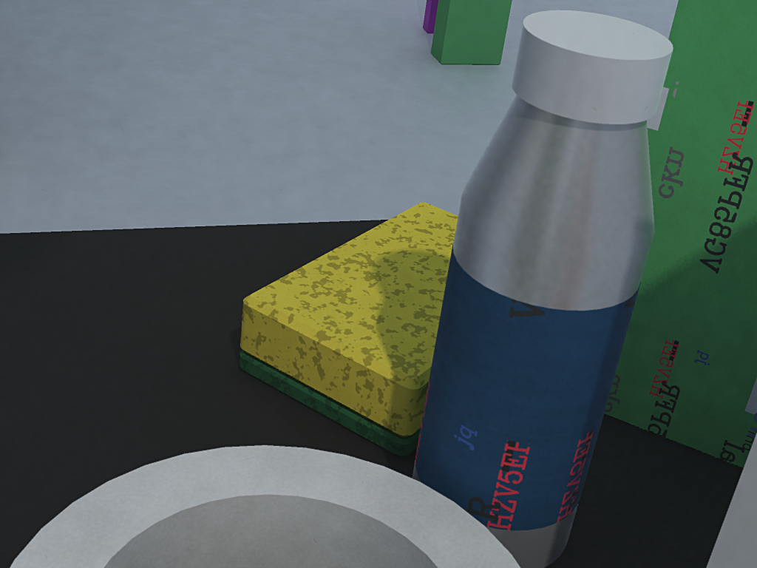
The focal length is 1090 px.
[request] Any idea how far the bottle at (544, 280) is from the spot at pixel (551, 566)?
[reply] 8.5 centimetres.
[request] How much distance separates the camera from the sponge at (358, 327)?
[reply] 30.4 centimetres.
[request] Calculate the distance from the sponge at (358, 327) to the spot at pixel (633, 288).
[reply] 9.4 centimetres.
